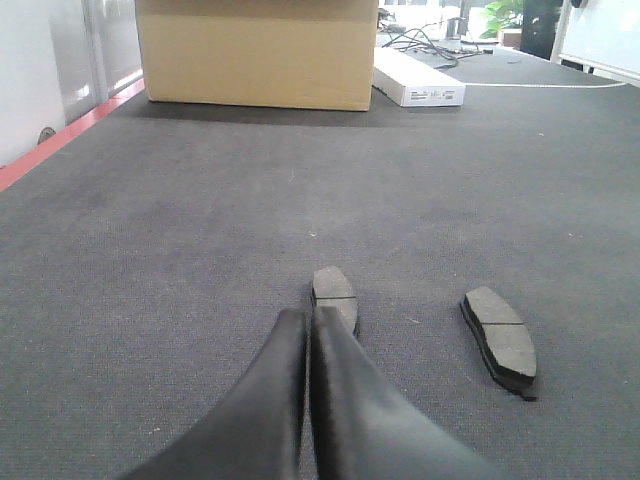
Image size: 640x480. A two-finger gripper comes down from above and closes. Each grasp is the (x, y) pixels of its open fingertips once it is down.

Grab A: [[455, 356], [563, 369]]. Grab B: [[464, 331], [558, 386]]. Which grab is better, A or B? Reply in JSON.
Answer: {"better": "A", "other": "slips"}

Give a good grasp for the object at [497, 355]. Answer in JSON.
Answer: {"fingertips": [[461, 335], [538, 338]]}

